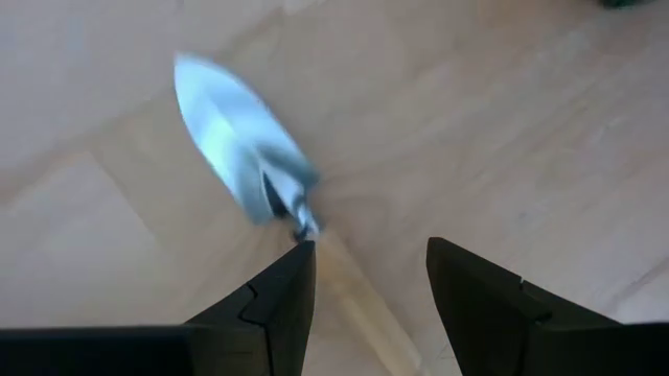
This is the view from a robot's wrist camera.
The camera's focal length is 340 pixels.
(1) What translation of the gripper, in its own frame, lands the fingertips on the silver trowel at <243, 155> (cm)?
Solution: left 4.5 centimetres, then up 2.6 centimetres, then forward 2.4 centimetres
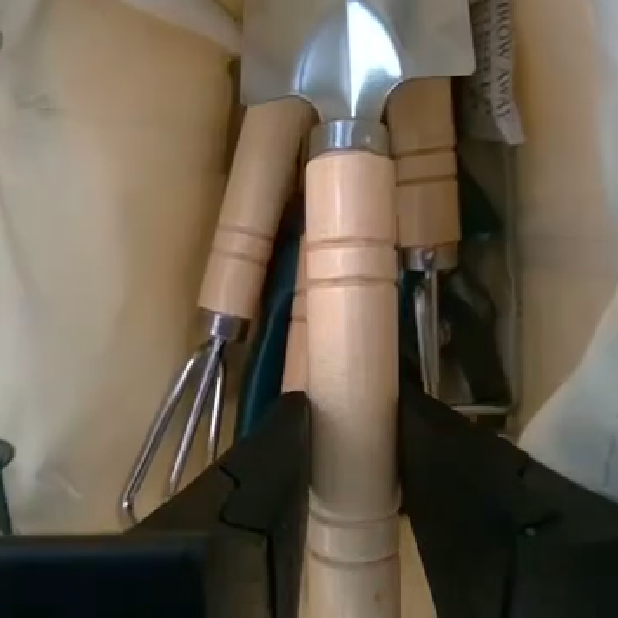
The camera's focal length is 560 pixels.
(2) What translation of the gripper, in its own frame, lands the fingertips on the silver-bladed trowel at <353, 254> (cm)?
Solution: right 0.0 centimetres, then up 3.1 centimetres, then forward 0.0 centimetres
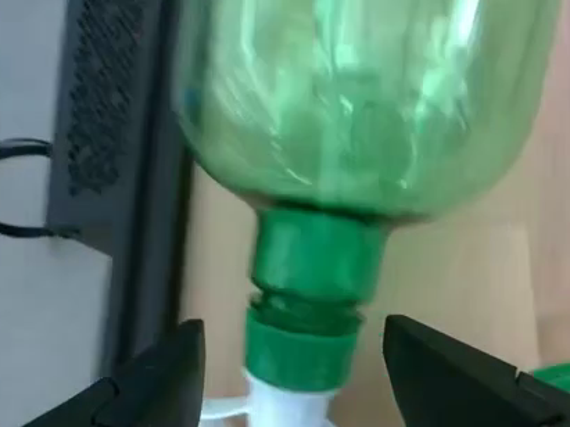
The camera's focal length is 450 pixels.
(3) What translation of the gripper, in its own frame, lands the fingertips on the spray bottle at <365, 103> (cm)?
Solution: right 1.3 centimetres, then up 5.3 centimetres, then back 0.1 centimetres
